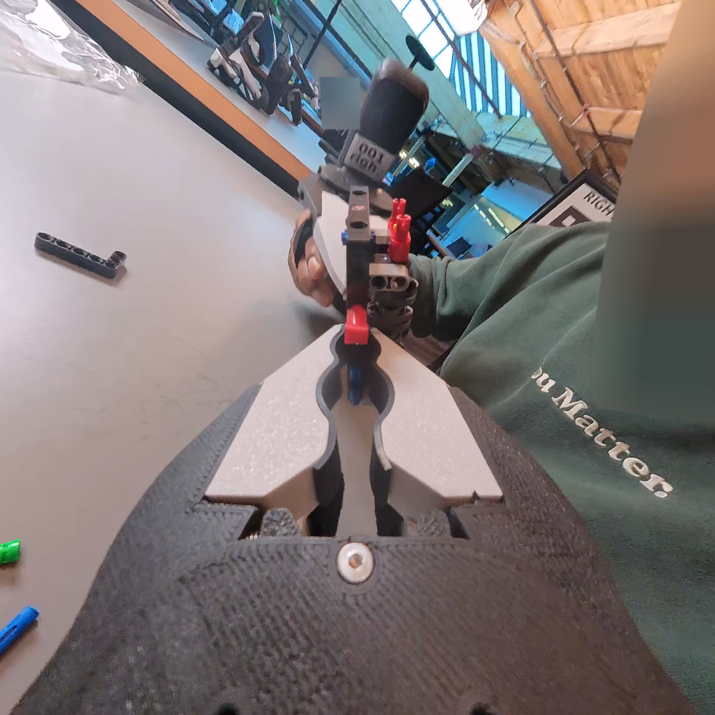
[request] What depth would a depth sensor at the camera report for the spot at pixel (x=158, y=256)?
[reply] 24.2 cm.
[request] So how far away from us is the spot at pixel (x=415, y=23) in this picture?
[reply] 446.2 cm.
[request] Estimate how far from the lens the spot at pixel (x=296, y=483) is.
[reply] 6.7 cm.
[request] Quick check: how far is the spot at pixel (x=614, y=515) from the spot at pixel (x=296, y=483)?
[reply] 22.9 cm.
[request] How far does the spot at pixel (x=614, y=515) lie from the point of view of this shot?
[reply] 19.1 cm.
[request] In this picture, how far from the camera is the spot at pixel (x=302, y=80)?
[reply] 105.1 cm.
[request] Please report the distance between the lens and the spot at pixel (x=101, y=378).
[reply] 15.3 cm.
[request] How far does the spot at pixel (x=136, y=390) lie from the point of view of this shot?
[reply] 16.1 cm.
